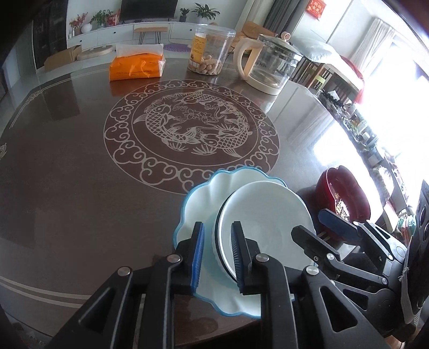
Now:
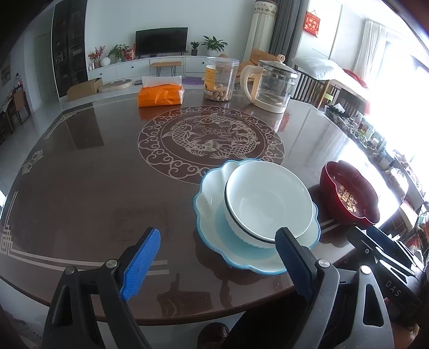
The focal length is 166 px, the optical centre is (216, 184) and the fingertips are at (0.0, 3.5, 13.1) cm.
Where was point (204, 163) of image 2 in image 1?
[184, 161]
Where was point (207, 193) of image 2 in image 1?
[190, 218]
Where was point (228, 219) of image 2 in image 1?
[217, 259]
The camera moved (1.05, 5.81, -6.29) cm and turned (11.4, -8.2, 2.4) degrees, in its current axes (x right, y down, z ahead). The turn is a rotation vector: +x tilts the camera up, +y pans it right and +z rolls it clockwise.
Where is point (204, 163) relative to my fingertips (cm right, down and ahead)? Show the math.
In image 1: (184, 161)
Lens distortion: small
Corrected for the turn = (184, 161) rotated by (-11.4, 8.2, -2.4) degrees = (208, 195)
Shift in y = 195 − 163 = 32 px
Pixels from centre = 195 − 184 = 11 px
Depth = (focal length × move down − pixels from centre × move ahead) ÷ shift = (166 × 5.81 − 11 × (-6.29)) ÷ 32 = (964.46 − (-69.19)) ÷ 32 = 1033.65 ÷ 32 = 32.3 cm
Right of the camera = (x − centre x) × depth ÷ focal length = (204 − 216) × 32.3 ÷ 166 = -2.3 cm
Down from the camera = (y − centre y) × depth ÷ focal length = (163 − 184) × 32.3 ÷ 166 = -4.1 cm
Offset = (right, down, depth) − fingertips = (-2.3, -4.1, 32.3) − (0.0, 3.5, 13.1) = (-2.3, -7.6, 19.2) cm
Between the fingers? no
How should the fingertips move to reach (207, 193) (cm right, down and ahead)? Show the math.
In image 1: (190, 218)
Lens distortion: small
Corrected for the turn = (190, 218) rotated by (-11.4, 8.2, -2.4) degrees = (215, 254)
Shift in y = 254 − 193 = 61 px
Pixels from centre = 254 − 184 = 70 px
Depth = (focal length × move down − pixels from centre × move ahead) ÷ shift = (166 × 5.81 − 70 × (-6.29)) ÷ 61 = (964.46 − (-440.3)) ÷ 61 = 1404.76 ÷ 61 = 23.0 cm
Right of the camera = (x − centre x) × depth ÷ focal length = (207 − 216) × 23.0 ÷ 166 = -1.2 cm
Down from the camera = (y − centre y) × depth ÷ focal length = (193 − 184) × 23.0 ÷ 166 = 1.2 cm
Offset = (right, down, depth) − fingertips = (-1.2, 1.2, 23.0) − (0.0, 3.5, 13.1) = (-1.2, -2.3, 9.9) cm
Between the fingers? no
